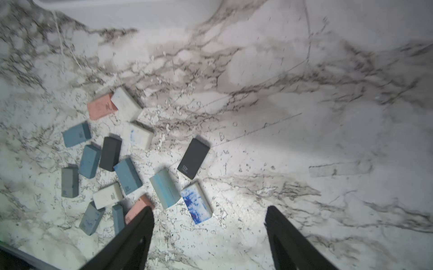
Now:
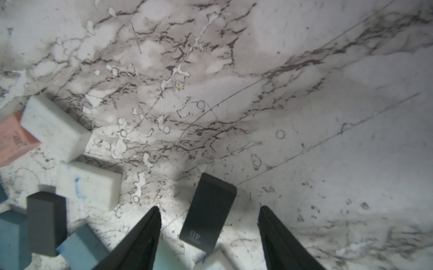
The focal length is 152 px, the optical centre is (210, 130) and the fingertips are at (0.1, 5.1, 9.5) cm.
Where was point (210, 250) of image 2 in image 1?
[191, 178]
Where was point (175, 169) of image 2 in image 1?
[181, 134]
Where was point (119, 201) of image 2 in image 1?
[149, 147]
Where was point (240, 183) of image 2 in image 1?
[212, 146]
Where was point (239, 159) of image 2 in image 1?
[213, 134]
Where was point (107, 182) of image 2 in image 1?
[147, 134]
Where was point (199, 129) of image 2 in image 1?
[196, 115]
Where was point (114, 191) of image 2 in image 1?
[149, 141]
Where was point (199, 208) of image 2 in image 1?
[189, 154]
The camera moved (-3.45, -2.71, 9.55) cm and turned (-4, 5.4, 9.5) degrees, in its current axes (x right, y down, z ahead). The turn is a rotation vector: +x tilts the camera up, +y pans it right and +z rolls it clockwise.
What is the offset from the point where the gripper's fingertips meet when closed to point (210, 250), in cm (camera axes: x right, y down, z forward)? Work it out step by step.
In image 1: (191, 178)
Lens distortion: small
Corrected for the turn = (191, 178) rotated by (4, -5.4, -9.5) degrees = (184, 171)
Parallax in y = 171 − 250 = -79 px
Pixels from centre = 171 − 130 = 41 px
Depth = (focal length × move down − pixels from centre × move ahead) / parallax = (152 × (-2.71) − 41 × 9.55) / (-79) = (-411.92 − 391.55) / (-79) = -803.47 / (-79) = 10.2 cm
Right of the camera ≈ 0.0 cm
Down from the camera ≈ 7.5 cm
Offset = (right, down, depth) − fingertips = (0.0, 7.5, 10.2) − (0.1, 5.1, 9.5) = (-0.1, 2.4, 0.7) cm
Is that point where the fingertips would close? no
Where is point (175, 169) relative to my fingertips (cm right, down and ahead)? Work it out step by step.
In image 1: (181, 134)
Lens distortion: small
Corrected for the turn = (181, 134) rotated by (4, -5.4, -9.5) degrees = (166, 129)
Parallax in y = 129 − 169 = -40 px
Pixels from centre = 129 − 130 = -1 px
Depth = (focal length × move down − pixels from centre × move ahead) / parallax = (152 × (-2.71) − (-1) × 9.55) / (-40) = (-411.92 − (-9.55)) / (-40) = -402.37 / (-40) = 10.1 cm
Right of the camera ≈ -2.4 cm
Down from the camera ≈ 2.4 cm
Offset = (right, down, depth) − fingertips = (-2.4, 2.4, 10.1) − (0.1, 5.1, 9.5) = (-2.5, -2.7, 0.6) cm
Is that point where the fingertips would close? no
